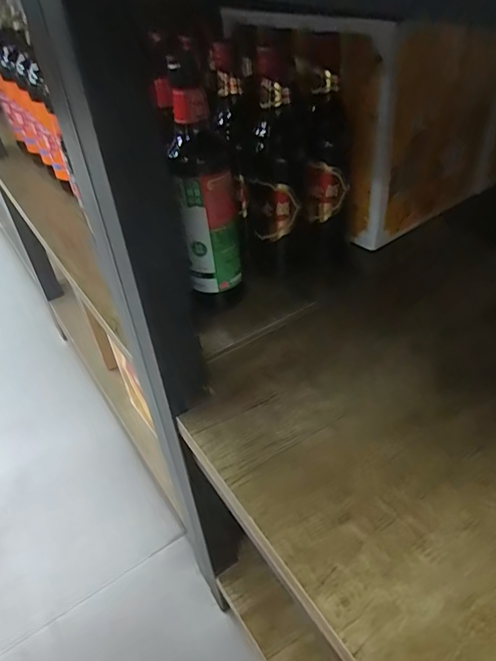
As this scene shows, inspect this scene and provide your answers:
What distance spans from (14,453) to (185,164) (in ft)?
3.133

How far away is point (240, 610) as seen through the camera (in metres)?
0.618

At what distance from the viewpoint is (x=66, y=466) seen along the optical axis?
3.409 feet

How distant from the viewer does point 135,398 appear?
0.816 meters

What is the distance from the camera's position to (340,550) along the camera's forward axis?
323 millimetres

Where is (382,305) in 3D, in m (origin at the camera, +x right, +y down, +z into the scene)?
(0.142, -0.026, 0.497)

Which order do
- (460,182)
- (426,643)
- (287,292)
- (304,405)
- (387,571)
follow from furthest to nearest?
(460,182) → (287,292) → (304,405) → (387,571) → (426,643)

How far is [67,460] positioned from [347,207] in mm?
839

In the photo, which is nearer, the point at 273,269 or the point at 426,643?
the point at 426,643

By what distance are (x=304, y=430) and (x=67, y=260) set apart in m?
0.660

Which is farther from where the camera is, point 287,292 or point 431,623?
point 287,292

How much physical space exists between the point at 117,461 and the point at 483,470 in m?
0.793

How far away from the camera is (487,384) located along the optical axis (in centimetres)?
41.5

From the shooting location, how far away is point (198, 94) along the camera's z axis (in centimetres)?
40.9

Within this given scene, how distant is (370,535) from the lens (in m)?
0.329

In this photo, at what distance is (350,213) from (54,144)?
0.475m

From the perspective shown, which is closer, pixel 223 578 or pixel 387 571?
pixel 387 571

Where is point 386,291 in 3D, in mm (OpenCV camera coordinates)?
(152, -43, 519)

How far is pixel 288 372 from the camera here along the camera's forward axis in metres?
0.444

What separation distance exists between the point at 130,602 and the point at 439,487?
61.7cm

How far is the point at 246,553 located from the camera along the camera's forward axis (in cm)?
67.1

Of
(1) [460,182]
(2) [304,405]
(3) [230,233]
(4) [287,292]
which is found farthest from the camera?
(1) [460,182]

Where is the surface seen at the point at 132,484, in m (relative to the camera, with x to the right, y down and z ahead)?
(-0.229, 0.304, 0.930)
